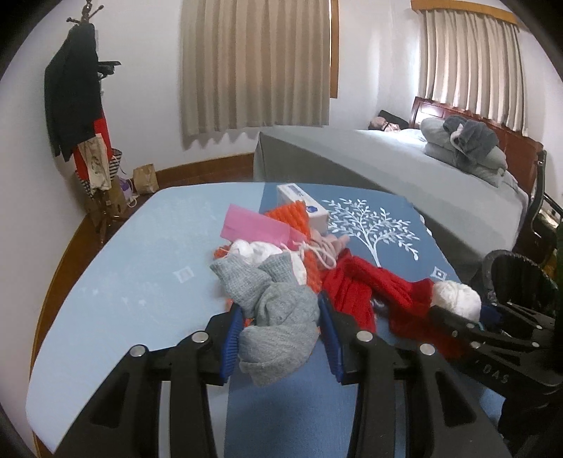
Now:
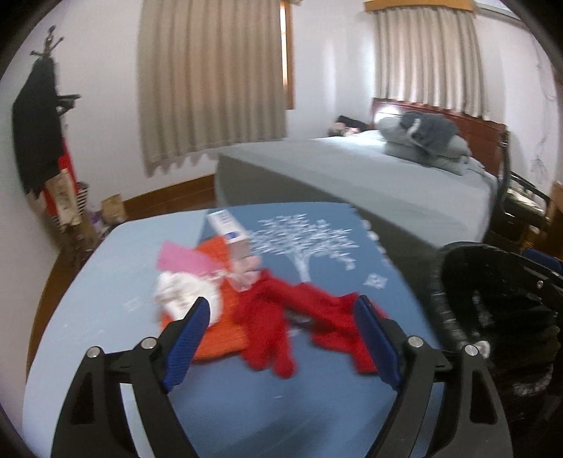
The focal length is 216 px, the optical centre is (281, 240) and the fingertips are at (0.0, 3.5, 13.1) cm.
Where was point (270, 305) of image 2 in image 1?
[359, 285]
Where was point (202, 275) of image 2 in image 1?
[283, 246]
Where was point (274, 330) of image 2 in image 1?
[364, 312]
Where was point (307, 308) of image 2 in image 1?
[390, 293]
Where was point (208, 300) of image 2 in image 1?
[296, 274]
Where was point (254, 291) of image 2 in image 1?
[341, 269]
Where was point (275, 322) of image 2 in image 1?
[365, 303]
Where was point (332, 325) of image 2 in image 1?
[410, 313]
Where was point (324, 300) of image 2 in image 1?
[401, 287]
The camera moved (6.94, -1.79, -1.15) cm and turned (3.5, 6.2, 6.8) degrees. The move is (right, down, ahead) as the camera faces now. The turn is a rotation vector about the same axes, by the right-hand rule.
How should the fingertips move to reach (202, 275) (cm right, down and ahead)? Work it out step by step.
Same point in image 1: (283, 246)
Lens distortion: too large to triangulate
Depth by eye ≈ 21.8 cm
Right of the camera ≈ -8.5 cm
Down from the camera ≈ 3.7 cm
Offset = (right, down, depth) - fingertips = (-8.5, 3.7, 21.8) - (0.0, 3.5, 13.1) = (-8.5, 0.2, 8.7) cm
Between the fingers? no
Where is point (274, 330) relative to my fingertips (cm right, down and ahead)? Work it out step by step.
Same point in image 1: (364, 312)
Lens distortion: too large to triangulate
Depth by eye ≈ 19.5 cm
Right of the camera ≈ -0.7 cm
Down from the camera ≈ 8.6 cm
Offset = (right, down, depth) - fingertips = (-0.7, 8.6, 19.5) - (0.0, 3.5, 13.1) = (-0.7, 5.1, 6.4) cm
Between the fingers? no
